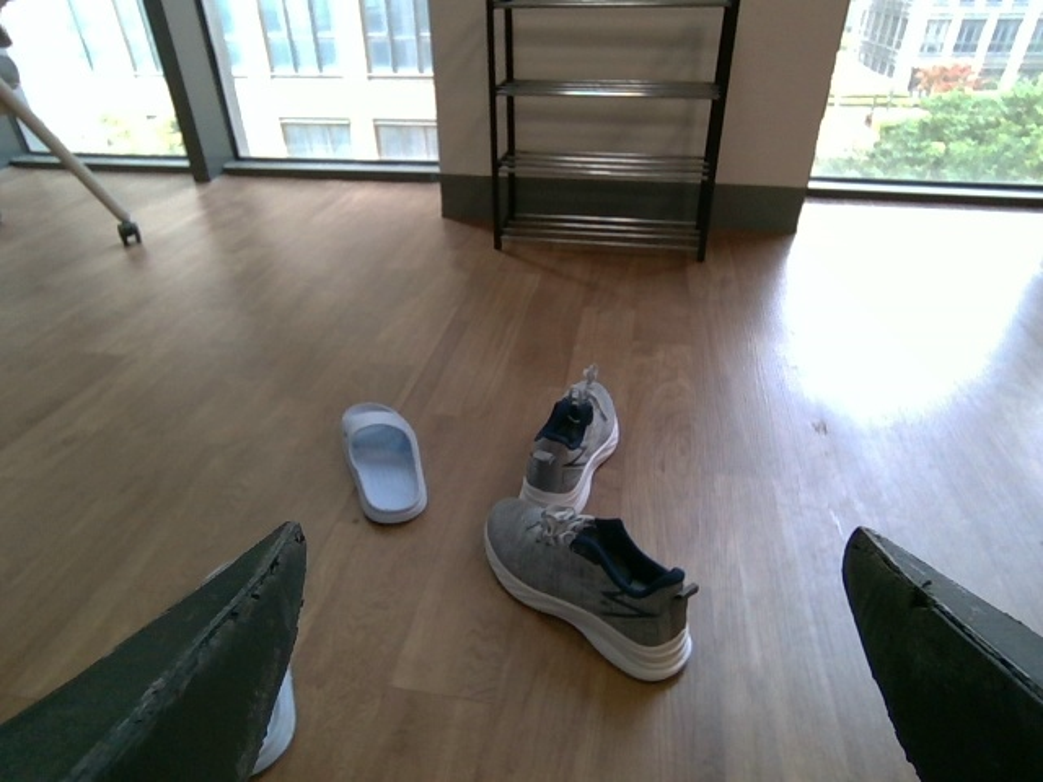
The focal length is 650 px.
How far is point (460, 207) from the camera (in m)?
1.70
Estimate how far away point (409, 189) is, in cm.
199.3
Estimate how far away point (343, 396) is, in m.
1.03
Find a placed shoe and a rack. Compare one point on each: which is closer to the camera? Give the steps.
Placed shoe: at (574, 566), depth: about 63.1 cm
Rack: at (515, 163), depth: about 161.0 cm
Compare the depths: 63.1 < 161.0
Closer to the camera: placed shoe
